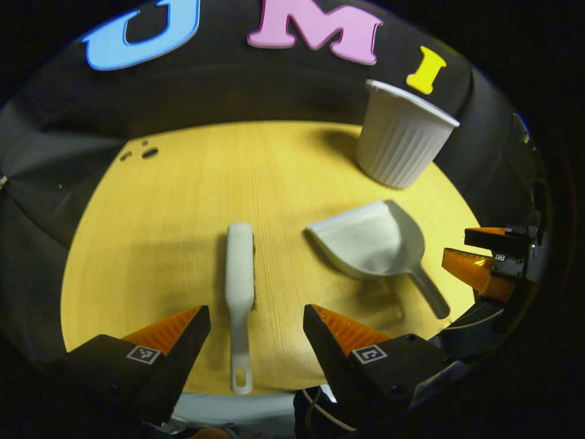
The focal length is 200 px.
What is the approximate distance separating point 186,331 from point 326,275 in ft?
0.69

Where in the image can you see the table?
[159,244]

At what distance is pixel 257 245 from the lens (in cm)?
28.1

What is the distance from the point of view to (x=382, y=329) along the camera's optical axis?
0.22 m

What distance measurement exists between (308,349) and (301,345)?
0.01 meters

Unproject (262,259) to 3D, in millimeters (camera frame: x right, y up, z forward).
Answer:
(-42, -65, 269)

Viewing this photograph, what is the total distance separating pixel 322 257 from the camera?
0.28 m

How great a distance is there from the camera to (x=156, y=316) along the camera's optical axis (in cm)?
18.9

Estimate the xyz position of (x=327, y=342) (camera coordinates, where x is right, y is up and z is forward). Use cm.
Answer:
(2.6, -8.5, 9.7)

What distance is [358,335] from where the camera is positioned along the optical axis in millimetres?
96

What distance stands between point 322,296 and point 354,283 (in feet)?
0.18

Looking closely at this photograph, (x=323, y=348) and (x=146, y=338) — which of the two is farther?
(x=323, y=348)

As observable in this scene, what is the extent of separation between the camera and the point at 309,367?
18.5 cm

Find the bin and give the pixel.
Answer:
[400, 143]

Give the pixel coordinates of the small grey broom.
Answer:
(240, 277)

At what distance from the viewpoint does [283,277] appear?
257mm

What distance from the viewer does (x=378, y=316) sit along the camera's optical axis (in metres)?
0.24

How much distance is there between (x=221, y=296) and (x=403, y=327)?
0.29 m

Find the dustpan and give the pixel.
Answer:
[372, 244]
